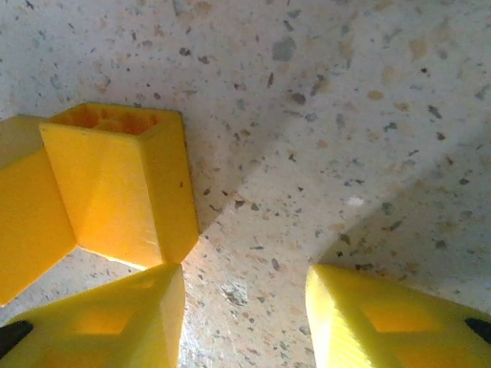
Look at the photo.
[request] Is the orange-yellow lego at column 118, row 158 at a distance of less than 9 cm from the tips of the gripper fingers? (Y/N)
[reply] Y
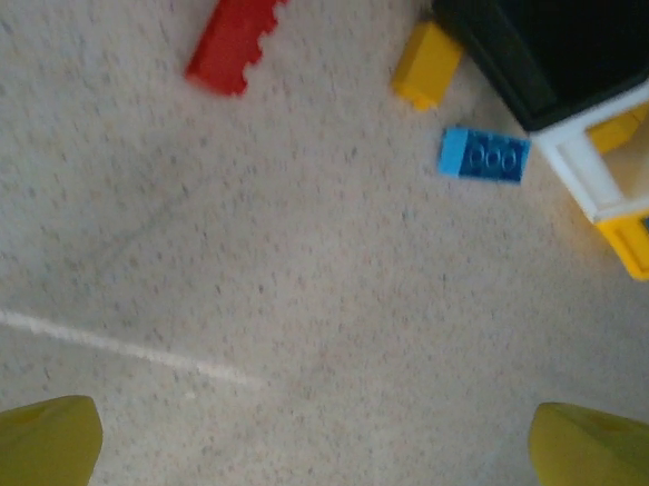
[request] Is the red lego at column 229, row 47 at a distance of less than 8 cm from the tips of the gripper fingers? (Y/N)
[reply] N
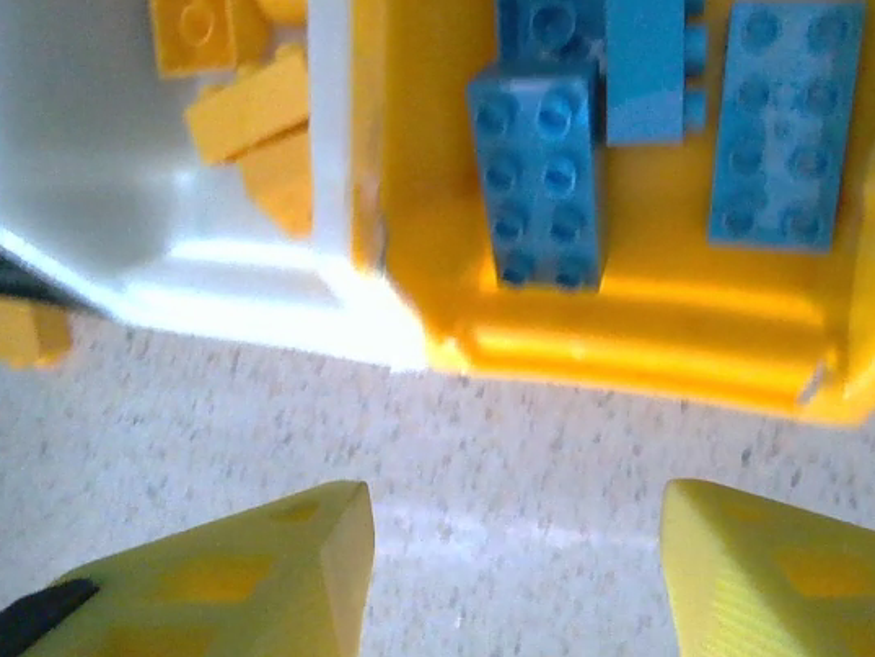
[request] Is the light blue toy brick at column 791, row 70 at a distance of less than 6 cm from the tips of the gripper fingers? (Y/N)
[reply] N
